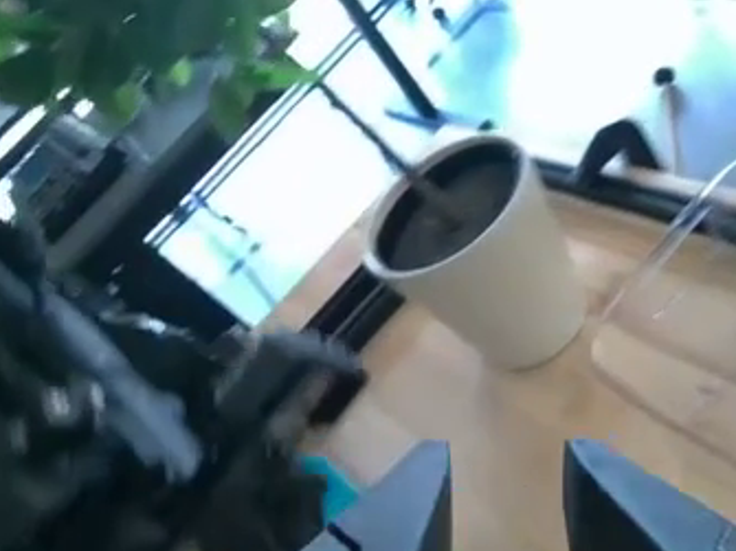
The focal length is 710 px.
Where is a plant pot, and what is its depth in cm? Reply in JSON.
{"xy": [484, 244], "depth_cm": 44.2}
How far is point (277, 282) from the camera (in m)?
2.842
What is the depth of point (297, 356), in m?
0.236
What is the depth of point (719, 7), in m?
2.351
